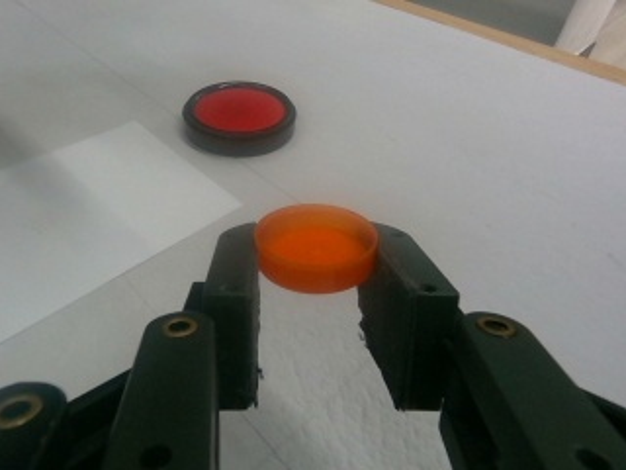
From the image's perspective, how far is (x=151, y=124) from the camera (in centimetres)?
25.6

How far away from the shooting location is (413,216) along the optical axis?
8.70 inches

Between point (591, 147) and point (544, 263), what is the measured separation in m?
0.124

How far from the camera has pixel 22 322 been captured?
153 millimetres

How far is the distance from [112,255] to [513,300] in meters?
0.174

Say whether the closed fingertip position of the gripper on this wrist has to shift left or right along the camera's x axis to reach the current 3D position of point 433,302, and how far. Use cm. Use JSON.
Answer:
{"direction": "right", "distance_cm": 2.1}

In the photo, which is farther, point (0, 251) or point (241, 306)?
point (0, 251)

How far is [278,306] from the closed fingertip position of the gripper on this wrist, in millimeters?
65

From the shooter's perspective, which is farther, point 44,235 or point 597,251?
point 597,251

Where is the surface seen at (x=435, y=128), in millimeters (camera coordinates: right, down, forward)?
(78, -69, 284)

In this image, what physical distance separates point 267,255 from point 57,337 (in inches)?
4.64

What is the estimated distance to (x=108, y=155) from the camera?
230mm

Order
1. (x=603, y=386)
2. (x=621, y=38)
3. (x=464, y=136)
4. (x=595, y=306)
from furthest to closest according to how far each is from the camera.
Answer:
(x=621, y=38)
(x=464, y=136)
(x=595, y=306)
(x=603, y=386)

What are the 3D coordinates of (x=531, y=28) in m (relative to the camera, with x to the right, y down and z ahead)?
(0.698, -0.666, 1.432)

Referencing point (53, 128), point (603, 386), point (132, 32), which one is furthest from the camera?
point (132, 32)

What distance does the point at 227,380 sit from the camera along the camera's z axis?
0.067m

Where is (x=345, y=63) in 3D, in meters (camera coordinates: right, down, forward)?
(0.025, -0.136, 0.342)

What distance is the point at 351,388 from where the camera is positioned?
0.152 metres

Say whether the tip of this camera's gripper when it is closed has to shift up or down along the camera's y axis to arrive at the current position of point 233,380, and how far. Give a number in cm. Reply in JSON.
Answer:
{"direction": "down", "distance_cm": 1.7}

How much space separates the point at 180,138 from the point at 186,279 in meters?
0.109

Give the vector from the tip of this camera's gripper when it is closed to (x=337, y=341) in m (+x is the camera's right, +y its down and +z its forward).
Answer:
(0.011, 0.034, 0.051)

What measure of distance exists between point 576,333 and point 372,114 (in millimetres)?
175

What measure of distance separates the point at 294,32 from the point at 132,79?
15.9 cm

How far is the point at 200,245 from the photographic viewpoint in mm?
191

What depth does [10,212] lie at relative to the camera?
0.628 ft

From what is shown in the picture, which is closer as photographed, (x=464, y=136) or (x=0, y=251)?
(x=0, y=251)

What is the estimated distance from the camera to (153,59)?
1.044 ft
